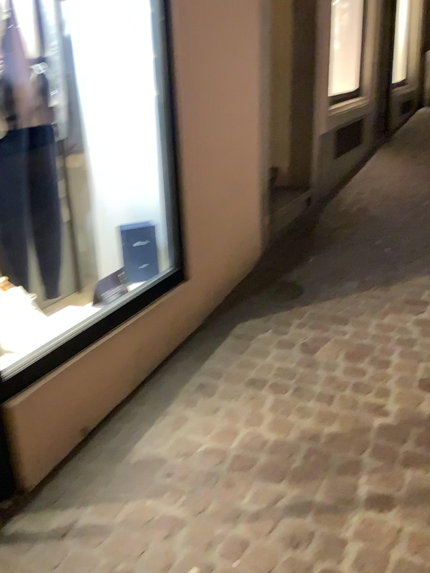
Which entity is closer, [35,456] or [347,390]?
[35,456]

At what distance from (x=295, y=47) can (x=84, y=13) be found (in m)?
2.24

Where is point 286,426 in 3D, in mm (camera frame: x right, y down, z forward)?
(257, 499, 2103)

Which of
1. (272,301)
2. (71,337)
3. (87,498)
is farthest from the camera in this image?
(272,301)

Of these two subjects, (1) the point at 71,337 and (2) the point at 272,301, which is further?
(2) the point at 272,301

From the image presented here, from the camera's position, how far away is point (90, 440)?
2070 millimetres

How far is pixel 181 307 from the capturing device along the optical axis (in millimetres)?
2707

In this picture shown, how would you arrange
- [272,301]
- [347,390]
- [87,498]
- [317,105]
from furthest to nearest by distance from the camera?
[317,105]
[272,301]
[347,390]
[87,498]

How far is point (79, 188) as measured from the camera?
3.64 m

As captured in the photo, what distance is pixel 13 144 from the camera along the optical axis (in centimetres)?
236

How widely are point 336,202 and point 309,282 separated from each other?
1577mm

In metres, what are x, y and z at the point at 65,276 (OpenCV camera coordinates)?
(-0.96, -0.06, 3.76)

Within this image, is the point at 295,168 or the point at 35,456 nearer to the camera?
the point at 35,456

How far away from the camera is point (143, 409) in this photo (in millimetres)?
2233

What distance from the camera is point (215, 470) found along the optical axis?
1902 mm

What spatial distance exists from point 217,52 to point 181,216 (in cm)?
85

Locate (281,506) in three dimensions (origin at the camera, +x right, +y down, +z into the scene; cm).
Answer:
(20, 65, 175)

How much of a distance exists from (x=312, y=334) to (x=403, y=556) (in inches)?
50.2

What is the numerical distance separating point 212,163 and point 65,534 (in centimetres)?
182

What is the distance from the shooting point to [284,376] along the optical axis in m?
2.41

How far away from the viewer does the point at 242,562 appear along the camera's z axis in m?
1.57

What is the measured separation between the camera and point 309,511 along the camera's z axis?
1.72 meters

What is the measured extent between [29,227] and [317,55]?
281 centimetres
